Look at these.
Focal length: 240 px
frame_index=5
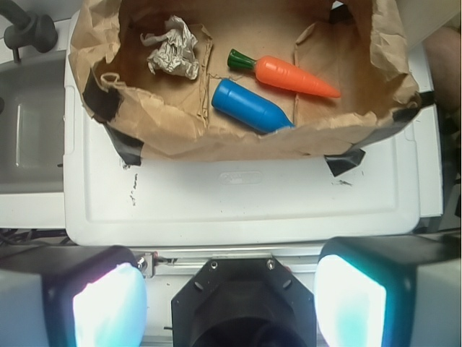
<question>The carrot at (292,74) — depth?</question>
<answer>Its depth is about 10 inches.</answer>
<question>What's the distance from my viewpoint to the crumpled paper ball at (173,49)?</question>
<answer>Looks like 10 inches.</answer>
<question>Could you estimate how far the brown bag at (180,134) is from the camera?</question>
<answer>It's about 6 inches away.</answer>
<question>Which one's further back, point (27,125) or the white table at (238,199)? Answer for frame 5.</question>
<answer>It would be point (27,125).</answer>
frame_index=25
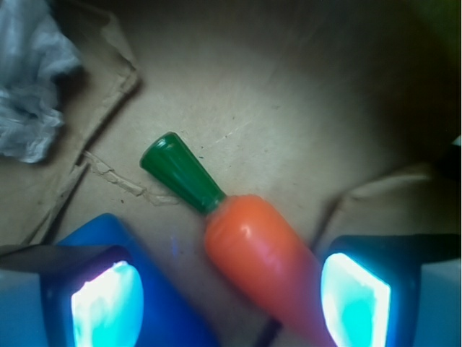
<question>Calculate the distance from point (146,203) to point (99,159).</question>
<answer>That's roughly 1 inch.</answer>
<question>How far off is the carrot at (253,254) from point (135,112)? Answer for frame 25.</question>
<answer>They're about 3 inches apart.</answer>
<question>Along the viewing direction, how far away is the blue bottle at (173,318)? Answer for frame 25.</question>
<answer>3 inches.</answer>
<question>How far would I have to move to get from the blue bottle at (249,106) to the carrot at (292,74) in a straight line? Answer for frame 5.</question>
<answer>Roughly 2 inches in a straight line.</answer>
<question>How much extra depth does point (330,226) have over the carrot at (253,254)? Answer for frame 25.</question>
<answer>1 inch behind.</answer>
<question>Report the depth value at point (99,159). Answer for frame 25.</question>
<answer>Estimated at 4 inches.</answer>
